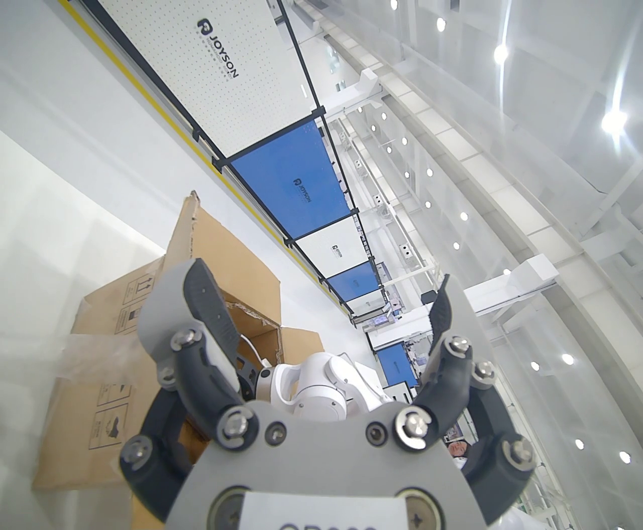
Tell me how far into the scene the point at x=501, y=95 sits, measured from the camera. About 4.61 m from the camera.
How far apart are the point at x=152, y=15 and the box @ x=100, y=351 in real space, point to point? It's about 2.27 m.
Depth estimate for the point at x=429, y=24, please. I'd say 5.17 m.
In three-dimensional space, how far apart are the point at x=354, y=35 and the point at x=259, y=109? Looks like 8.38 m.
